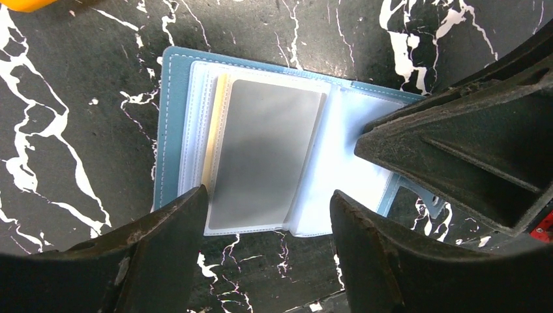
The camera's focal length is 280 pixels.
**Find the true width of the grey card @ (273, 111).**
around 2.0 inches

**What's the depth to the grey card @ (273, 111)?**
around 5.8 inches

